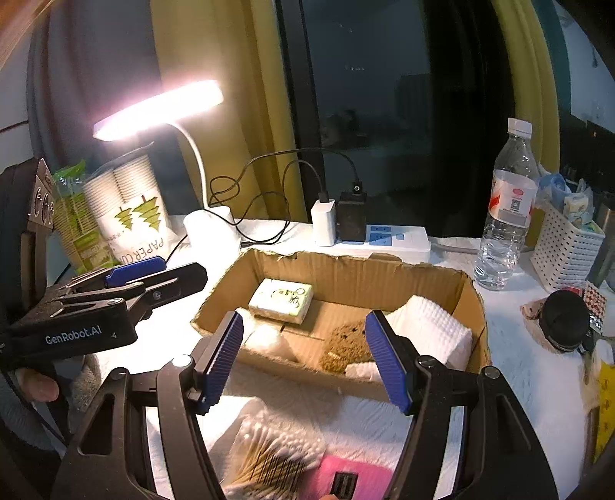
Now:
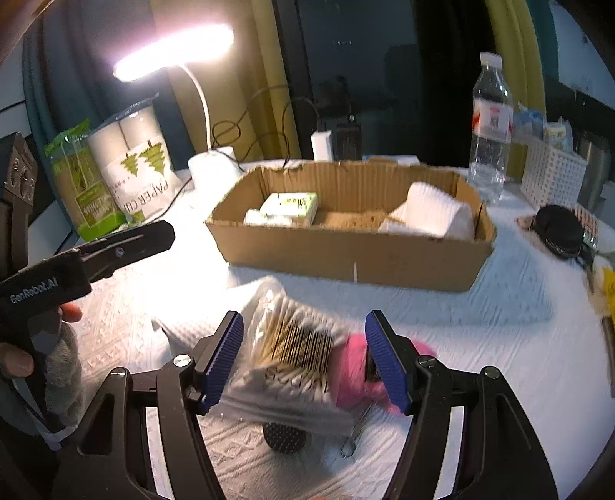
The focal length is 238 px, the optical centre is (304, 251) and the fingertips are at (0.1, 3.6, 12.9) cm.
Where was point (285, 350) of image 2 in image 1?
[263, 470]
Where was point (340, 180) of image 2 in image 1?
[338, 273]
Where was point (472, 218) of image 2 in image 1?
[471, 340]
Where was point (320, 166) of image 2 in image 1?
[317, 258]
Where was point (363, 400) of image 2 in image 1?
out of view
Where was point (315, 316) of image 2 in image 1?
[291, 445]
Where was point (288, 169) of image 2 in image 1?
[282, 256]
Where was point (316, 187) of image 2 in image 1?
[311, 278]
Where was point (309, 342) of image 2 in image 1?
[284, 466]
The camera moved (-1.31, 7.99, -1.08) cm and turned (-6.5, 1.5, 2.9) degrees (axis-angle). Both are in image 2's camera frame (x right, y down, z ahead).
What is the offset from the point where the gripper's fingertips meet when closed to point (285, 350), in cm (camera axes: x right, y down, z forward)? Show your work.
In image 1: (263, 470)
Lens distortion: too large to triangulate
Depth ≈ 13.2 cm
Right of the camera ≈ -1.1 cm
Down from the camera ≈ 5.8 cm
From the fingertips = (right, down, depth) − fingertips = (-1.1, 5.8, 13.2) − (0.1, 3.6, 12.9) = (-1.2, 2.2, 0.3) cm
Would the fingertips close on that exact spot? no
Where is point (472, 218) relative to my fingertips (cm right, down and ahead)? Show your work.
In image 1: (471, 340)
Lens distortion: too large to triangulate
Depth ≈ 18.2 cm
Right of the camera ≈ 16.0 cm
Down from the camera ≈ -3.1 cm
From the fingertips = (right, down, depth) − fingertips = (16.0, -3.1, 18.2) − (0.1, 3.6, 12.9) = (15.9, -6.7, 5.3) cm
Would the fingertips close on that exact spot? no
